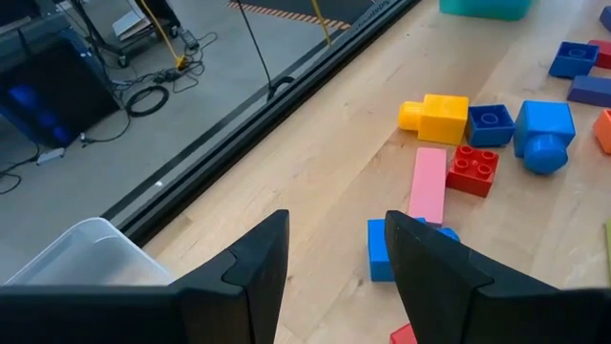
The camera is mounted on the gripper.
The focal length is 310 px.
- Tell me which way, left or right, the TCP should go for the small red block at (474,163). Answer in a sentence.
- Relative to the gripper, the small red block at (474,163) is on the right.
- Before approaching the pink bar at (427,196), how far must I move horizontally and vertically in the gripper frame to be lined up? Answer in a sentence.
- To line the gripper up with the pink bar at (427,196) in its own frame, it should move 7.9 cm to the right and 3.9 cm down.
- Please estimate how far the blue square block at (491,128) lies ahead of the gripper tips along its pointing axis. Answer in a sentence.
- The forward distance from the fingertips along the gripper's pointing direction to the blue square block at (491,128) is 16.0 cm.
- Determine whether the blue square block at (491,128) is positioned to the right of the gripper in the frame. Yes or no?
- yes
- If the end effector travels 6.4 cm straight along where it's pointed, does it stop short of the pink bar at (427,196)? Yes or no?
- yes
